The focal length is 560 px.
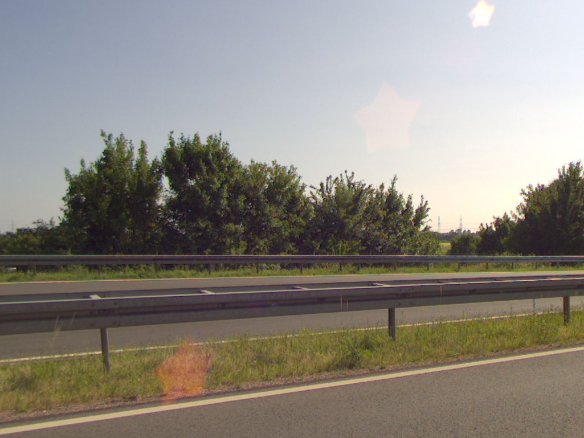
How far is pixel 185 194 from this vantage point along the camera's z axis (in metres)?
24.2

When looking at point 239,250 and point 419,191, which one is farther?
point 419,191

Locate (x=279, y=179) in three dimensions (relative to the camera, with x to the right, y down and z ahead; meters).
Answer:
(-0.61, -1.86, 27.21)

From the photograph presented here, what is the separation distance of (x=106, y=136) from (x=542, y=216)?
28.2 metres

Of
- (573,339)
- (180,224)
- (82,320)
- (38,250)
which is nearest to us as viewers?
(82,320)

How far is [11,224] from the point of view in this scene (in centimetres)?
2182

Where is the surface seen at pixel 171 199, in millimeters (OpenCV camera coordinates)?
(-5401, -827, 25323)

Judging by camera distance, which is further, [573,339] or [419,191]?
[419,191]

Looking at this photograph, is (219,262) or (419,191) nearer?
(219,262)

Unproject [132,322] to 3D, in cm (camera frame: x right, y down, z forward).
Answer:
(-168, 105, 597)

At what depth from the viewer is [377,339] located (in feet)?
24.8

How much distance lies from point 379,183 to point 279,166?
8.42 meters

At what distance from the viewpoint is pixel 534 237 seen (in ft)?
126

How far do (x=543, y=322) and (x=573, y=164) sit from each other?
34.9 m

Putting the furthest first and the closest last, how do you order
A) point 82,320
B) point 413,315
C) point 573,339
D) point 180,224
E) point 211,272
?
point 180,224 → point 211,272 → point 413,315 → point 573,339 → point 82,320

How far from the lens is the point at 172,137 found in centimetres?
2499

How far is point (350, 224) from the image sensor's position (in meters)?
29.2

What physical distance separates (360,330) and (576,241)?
3516cm

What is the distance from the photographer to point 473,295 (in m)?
8.36

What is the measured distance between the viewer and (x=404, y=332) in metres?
8.01

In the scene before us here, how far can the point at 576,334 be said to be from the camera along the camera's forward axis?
839 centimetres

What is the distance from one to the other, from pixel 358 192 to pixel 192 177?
920 cm

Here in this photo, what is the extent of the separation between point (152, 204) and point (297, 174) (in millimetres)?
7377
